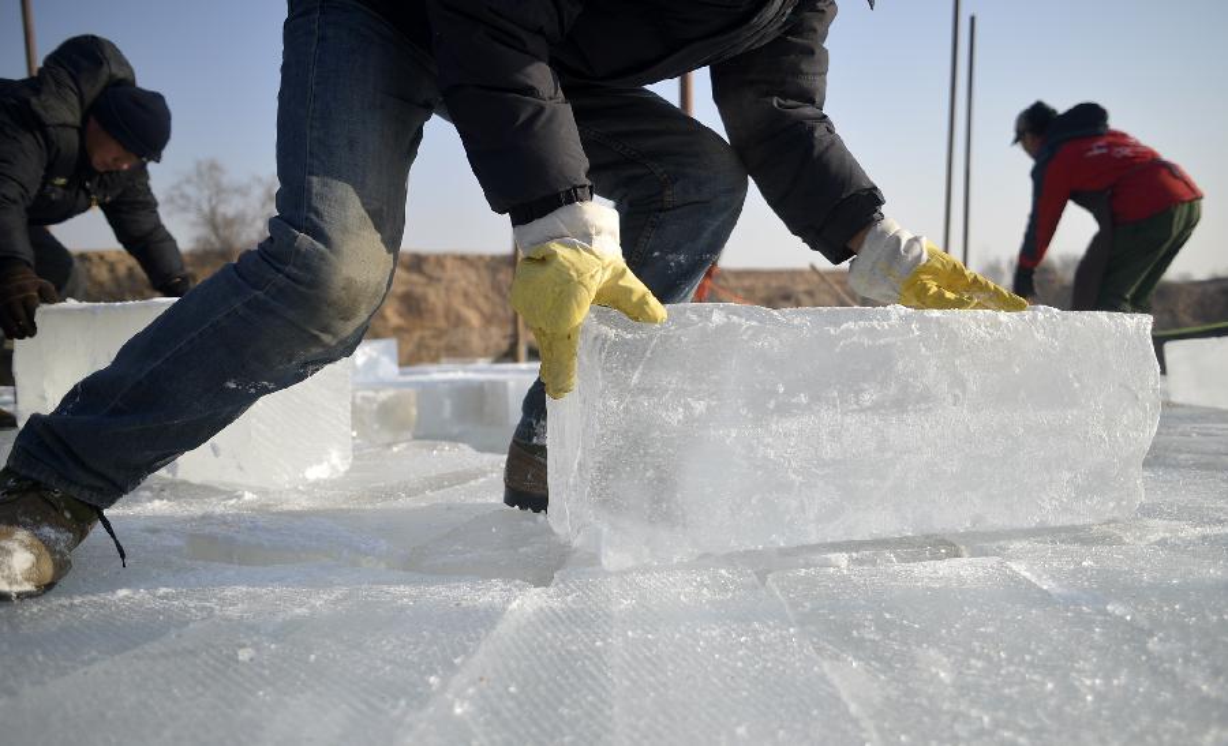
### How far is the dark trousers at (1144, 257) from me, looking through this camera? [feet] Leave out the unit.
10.5

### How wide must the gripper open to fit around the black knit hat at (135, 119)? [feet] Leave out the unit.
0.7

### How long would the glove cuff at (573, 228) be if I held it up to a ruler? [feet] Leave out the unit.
0.4

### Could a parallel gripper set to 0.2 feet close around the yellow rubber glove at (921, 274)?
Nope

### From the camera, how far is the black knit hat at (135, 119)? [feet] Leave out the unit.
7.7

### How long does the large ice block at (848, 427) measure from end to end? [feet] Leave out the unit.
2.4

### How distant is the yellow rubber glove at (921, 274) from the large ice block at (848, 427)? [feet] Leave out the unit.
1.1

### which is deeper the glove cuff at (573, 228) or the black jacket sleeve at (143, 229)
black jacket sleeve

